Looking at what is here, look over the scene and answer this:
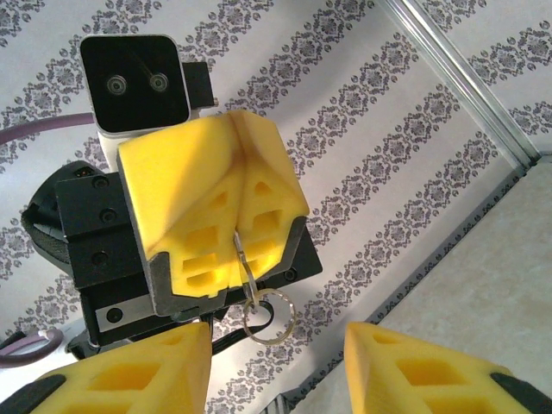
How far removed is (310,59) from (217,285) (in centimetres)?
63.4

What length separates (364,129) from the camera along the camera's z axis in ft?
2.245

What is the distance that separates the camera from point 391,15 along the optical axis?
2.156 feet

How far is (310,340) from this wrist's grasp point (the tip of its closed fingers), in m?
0.686

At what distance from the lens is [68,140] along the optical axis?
614mm

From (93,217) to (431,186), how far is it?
70.6cm

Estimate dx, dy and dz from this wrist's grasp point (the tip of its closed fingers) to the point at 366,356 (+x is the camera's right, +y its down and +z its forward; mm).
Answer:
(19, -3, -19)

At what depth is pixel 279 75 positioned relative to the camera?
2.145 feet

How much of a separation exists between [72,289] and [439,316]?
0.668 m

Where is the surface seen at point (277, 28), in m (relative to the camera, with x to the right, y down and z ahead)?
(0.002, -0.348, 0.642)

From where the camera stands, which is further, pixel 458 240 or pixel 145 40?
pixel 458 240

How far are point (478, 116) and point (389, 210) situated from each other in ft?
0.877

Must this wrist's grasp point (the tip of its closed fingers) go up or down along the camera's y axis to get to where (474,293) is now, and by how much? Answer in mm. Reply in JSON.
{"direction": "down", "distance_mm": 97}

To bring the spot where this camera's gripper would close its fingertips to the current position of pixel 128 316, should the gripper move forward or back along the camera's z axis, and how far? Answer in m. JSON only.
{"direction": "forward", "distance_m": 0.045}

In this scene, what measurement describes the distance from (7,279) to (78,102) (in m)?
0.358

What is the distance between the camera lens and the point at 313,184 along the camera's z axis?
0.689 m

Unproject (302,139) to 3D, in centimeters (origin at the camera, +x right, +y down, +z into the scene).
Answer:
(5.2, -14.2, 67.5)

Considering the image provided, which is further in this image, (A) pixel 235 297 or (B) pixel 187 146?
(A) pixel 235 297

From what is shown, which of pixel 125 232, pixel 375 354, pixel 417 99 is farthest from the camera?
pixel 417 99

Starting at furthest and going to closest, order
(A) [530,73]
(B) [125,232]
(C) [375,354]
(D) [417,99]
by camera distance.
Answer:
(D) [417,99], (A) [530,73], (B) [125,232], (C) [375,354]

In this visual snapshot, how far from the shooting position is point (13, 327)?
0.644 m

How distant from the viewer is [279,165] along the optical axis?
0.091 meters

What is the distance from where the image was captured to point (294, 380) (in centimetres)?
73.7

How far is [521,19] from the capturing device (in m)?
0.510

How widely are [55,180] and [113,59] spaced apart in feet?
0.297

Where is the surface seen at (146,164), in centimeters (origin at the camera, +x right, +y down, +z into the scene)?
(-3.3, -1.2, 8.6)

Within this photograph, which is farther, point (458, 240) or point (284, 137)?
point (458, 240)
